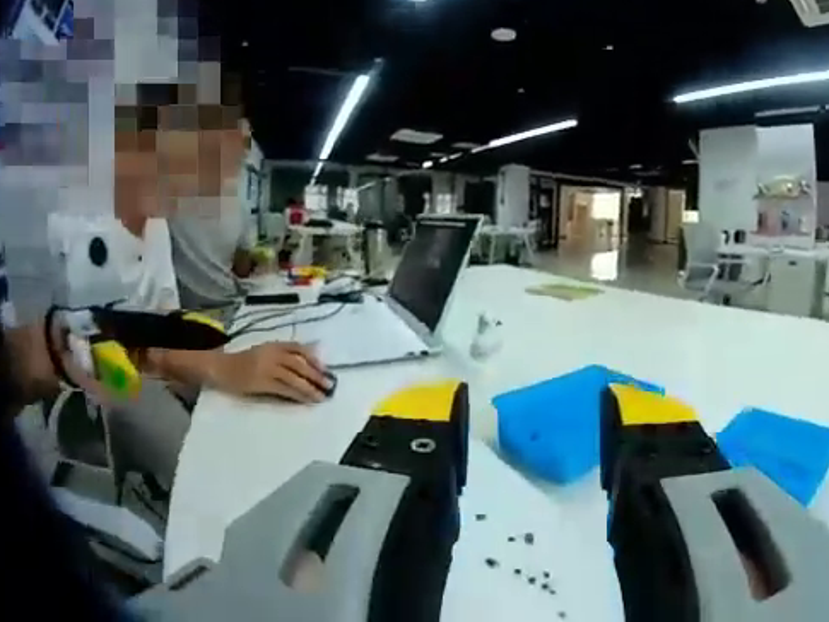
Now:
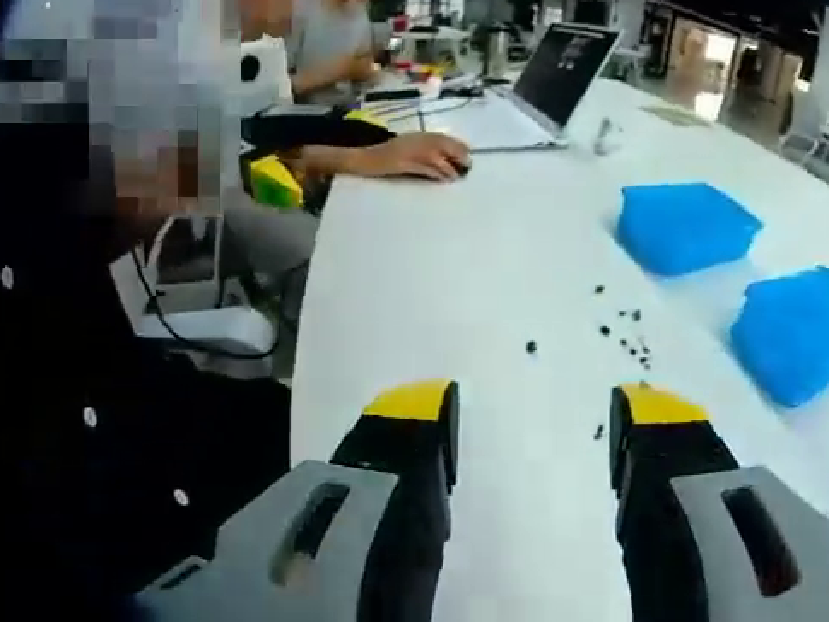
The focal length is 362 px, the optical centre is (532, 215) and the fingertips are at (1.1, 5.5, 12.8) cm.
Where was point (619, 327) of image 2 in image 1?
[510, 555]
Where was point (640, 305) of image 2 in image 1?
[531, 526]
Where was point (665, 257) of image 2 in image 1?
[556, 462]
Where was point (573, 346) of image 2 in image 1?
[453, 585]
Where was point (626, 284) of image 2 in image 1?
[513, 505]
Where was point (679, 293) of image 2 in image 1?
[579, 499]
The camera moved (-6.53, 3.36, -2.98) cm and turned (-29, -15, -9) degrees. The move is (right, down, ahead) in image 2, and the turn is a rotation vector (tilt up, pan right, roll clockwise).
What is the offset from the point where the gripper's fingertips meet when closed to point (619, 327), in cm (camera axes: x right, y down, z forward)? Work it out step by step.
In image 1: (510, 555)
Lens distortion: too large to triangulate
Depth by eye ≈ 30.3 cm
Right of the camera ≈ 7.7 cm
Down from the camera ≈ 9.9 cm
From the fingertips = (right, down, depth) − fingertips = (7.7, 9.9, 30.3) − (1.1, 5.5, 12.8) = (6.6, 4.4, 17.5) cm
Is that point where the fingertips would close? no
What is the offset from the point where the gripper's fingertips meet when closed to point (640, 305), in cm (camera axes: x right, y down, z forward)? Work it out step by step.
In image 1: (531, 526)
Lens distortion: too large to triangulate
Depth by eye ≈ 32.9 cm
Right of the camera ≈ 10.3 cm
Down from the camera ≈ 8.6 cm
From the fingertips = (right, down, depth) − fingertips = (10.3, 8.6, 32.9) − (1.1, 5.5, 12.8) = (9.2, 3.1, 20.1) cm
Is that point where the fingertips would close? no
